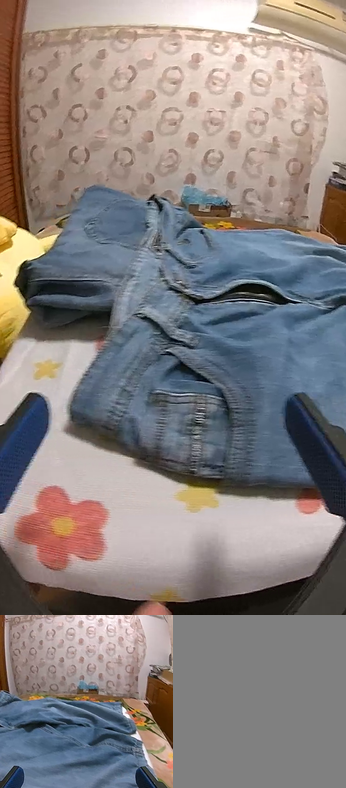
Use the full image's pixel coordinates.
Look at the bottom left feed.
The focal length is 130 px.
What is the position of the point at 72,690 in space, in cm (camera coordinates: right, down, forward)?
(-24.1, -18.9, 232.3)

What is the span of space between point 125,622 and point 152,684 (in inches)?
45.20

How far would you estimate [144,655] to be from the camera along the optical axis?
2.130 meters

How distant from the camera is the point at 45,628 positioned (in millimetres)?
2041

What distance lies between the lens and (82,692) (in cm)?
223.5

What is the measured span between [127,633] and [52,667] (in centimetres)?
137.9

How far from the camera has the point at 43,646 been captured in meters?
2.122

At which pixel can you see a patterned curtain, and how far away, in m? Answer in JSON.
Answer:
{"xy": [78, 652], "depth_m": 2.147}

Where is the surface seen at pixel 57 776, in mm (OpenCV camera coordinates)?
(-58, 149, 243)

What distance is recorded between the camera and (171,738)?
54.18 inches

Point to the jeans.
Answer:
(59, 755)

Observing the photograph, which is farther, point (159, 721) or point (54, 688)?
point (54, 688)

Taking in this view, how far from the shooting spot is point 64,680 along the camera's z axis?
2274 mm

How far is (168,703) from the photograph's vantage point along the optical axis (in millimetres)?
1551

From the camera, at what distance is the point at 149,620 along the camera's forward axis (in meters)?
1.973

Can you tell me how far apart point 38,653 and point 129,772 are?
2.312 metres

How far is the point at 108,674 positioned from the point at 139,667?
0.556 m
